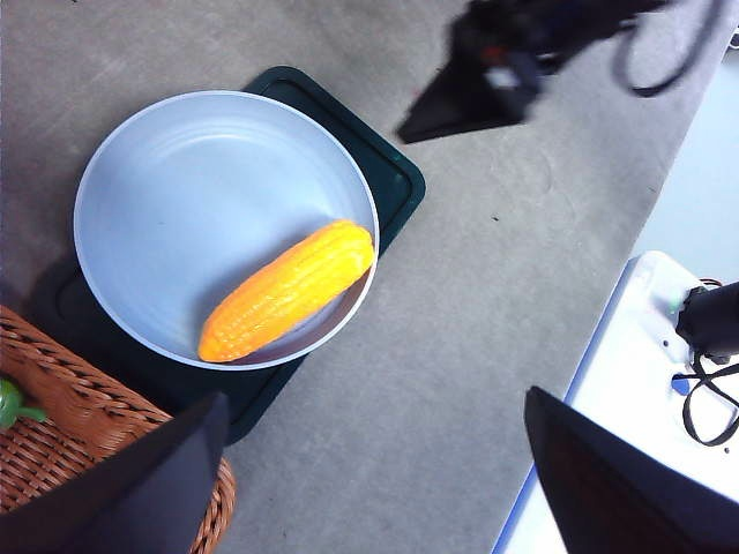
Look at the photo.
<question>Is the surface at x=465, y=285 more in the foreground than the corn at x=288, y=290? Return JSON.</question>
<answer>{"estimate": false}</answer>
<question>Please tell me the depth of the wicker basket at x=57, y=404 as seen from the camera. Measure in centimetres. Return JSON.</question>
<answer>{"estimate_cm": 29.9}</answer>
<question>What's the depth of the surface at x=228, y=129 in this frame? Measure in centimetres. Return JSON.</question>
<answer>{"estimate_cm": 40.8}</answer>
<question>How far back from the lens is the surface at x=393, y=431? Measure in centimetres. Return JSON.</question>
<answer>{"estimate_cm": 38.9}</answer>
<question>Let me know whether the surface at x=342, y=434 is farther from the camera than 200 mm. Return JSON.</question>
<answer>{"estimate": true}</answer>
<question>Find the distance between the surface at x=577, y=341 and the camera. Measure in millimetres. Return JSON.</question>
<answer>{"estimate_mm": 457}</answer>
